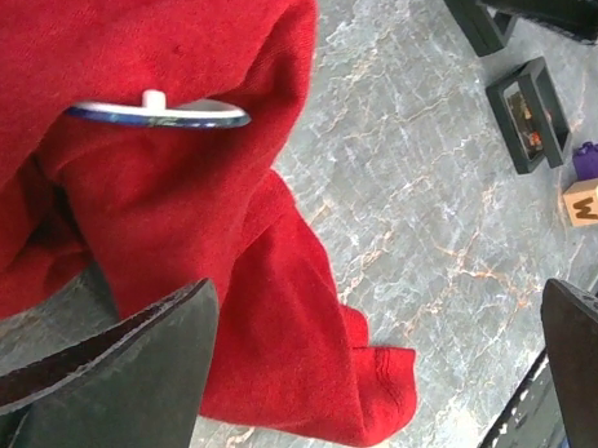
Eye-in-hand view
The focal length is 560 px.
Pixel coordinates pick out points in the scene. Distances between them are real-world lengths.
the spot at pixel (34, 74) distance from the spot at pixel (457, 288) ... 10 in
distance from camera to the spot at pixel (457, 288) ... 13 in
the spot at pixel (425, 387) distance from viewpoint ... 12 in
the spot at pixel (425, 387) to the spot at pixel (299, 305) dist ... 5 in
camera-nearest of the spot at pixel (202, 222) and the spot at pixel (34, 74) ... The spot at pixel (34, 74)
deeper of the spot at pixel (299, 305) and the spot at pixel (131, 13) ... The spot at pixel (299, 305)
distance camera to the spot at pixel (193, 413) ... 5 in
